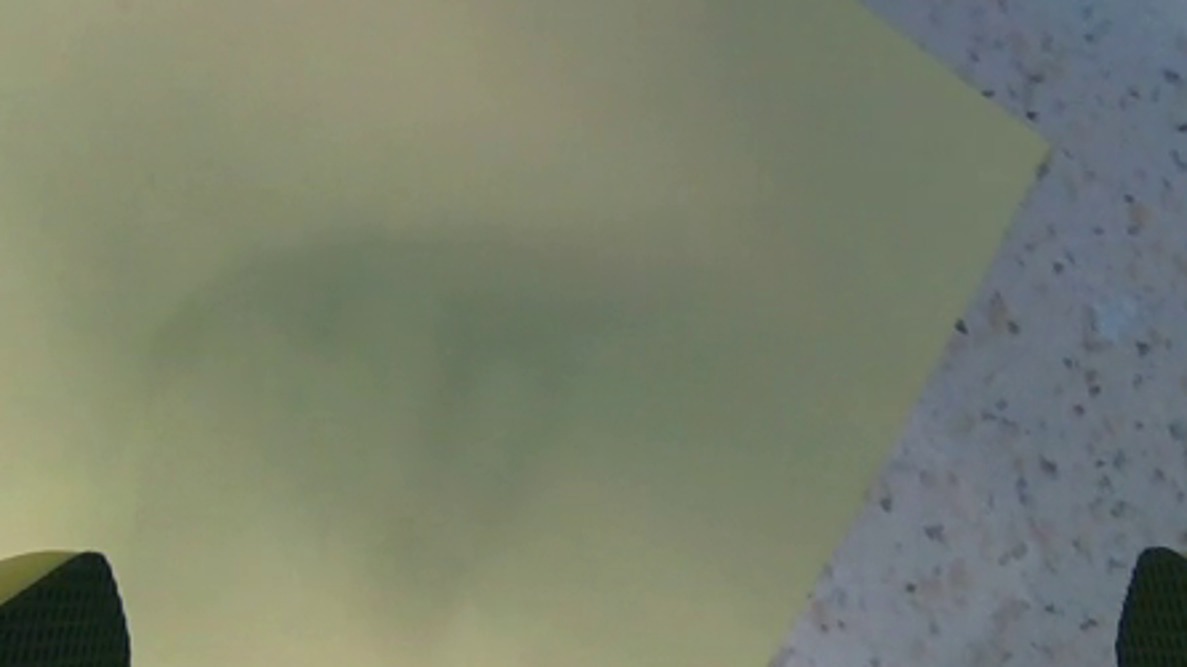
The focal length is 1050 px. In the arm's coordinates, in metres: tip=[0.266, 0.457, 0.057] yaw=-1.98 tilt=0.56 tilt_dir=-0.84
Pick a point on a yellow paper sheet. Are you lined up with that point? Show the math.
Yellow paper sheet: at (321, 193)
Where the gripper would land: (534, 498)
Gap right in the picture ≈ -0.027 m
Gap up in the picture ≈ 0.040 m
Picture right, in the arm's axes = (cos(yaw), sin(yaw)) = (cos(-1.98), sin(-1.98)) = (-0.398, -0.917)
Picture up, in the arm's axes = (-sin(yaw), cos(yaw)) = (0.917, -0.398)
Move = gap right × picture right + gap up × picture up = -0.027 × (-0.398, -0.917) + 0.040 × (0.917, -0.398) = (0.047, 0.009) m
Goal = tip + move = (0.266, 0.457) + (0.047, 0.009) = (0.313, 0.466) m
Distance to move = √(0.047² + 0.009²) = 0.048 m
Lined up (within 0.02 m)? 0.048 ≥ 0.02, so no
